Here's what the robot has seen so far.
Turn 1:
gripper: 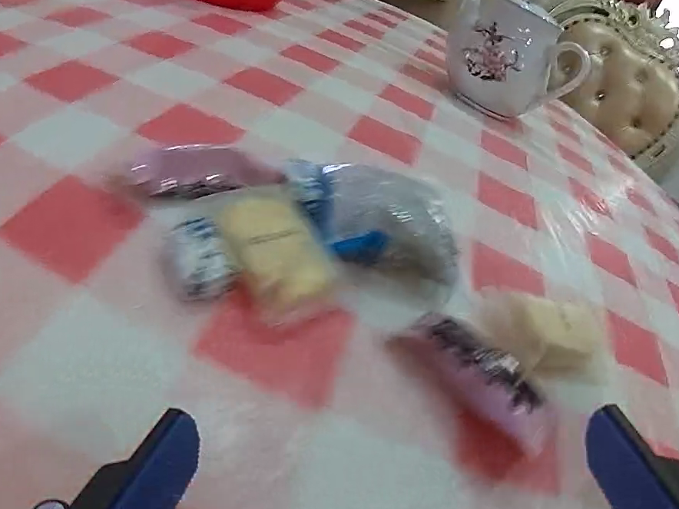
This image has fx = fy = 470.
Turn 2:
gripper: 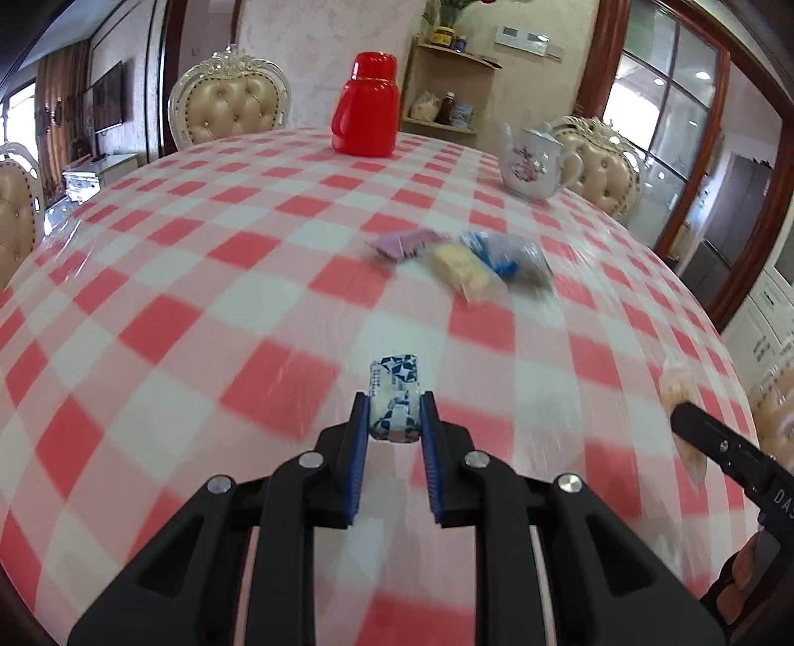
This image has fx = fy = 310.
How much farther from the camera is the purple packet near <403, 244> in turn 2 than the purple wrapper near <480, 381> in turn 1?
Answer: 7.8 cm
